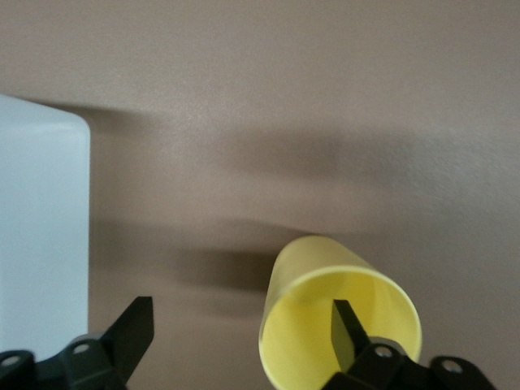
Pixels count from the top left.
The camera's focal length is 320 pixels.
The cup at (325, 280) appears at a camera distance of 23.0 cm.
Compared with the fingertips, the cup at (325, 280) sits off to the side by 5.6 cm right.
